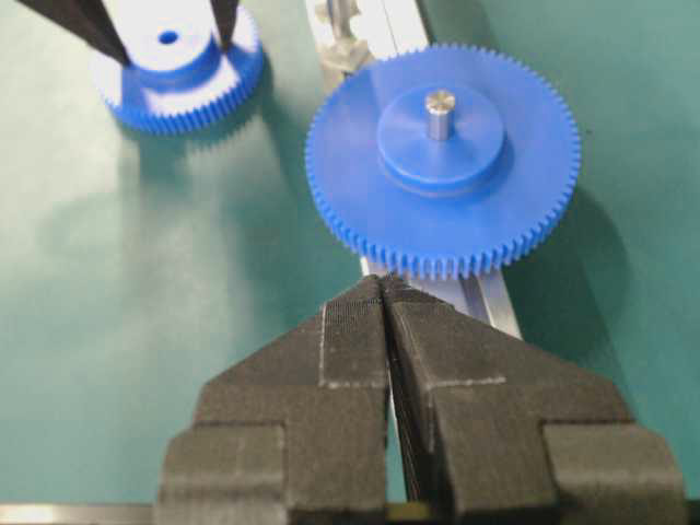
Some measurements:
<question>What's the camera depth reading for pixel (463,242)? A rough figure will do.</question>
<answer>Pixel (463,242) sits about 298 millimetres away.</answer>
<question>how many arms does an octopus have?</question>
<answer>an octopus has eight arms.</answer>
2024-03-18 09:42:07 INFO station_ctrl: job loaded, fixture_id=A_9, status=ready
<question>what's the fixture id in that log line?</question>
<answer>A_9</answer>
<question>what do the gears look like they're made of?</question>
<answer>blue plastic</answer>
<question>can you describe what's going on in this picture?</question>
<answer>a big blue gear sits on a metal shaft above a metal rail, with a smaller blue gear at the top left between two dark finger-like tips. dark gripper jaws come in from the bottom, and everything is over a green surface.</answer>
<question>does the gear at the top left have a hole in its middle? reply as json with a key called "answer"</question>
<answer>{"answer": "yes"}</answer>
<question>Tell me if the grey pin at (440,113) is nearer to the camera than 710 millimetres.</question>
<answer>yes</answer>
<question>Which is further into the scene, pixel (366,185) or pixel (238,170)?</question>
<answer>Pixel (238,170), I'd say.</answer>
